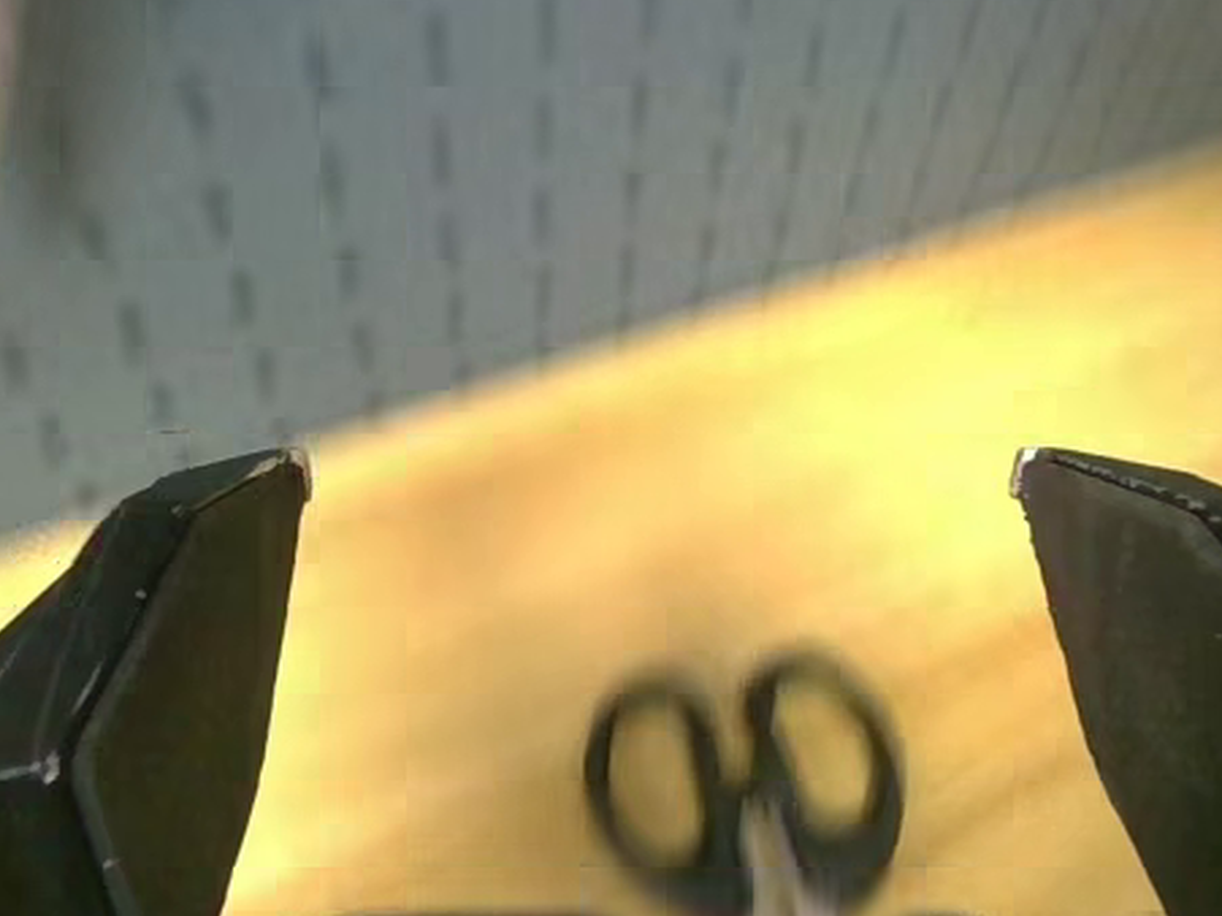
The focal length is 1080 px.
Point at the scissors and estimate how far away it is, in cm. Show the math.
Pixel: (762, 865)
Endpoints: (617, 694), (887, 866)
Size in the image = √((887 − 617)² + (866 − 694)²) = 320 px
Physical size ≈ 6.5 cm
Distance = focal length × physical size ÷ size in the image = 1080 × 6.5 ÷ 320 = 21.9 cm
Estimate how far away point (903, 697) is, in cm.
23.7
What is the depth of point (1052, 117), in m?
0.345
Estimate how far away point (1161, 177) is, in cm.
37.1
